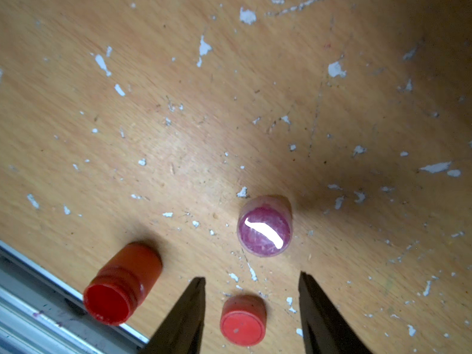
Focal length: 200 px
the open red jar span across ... 3.1 cm
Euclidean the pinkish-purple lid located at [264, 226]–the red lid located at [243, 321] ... 7.6 cm
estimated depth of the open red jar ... 11.8 cm
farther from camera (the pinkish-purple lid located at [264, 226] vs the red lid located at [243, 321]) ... The red lid
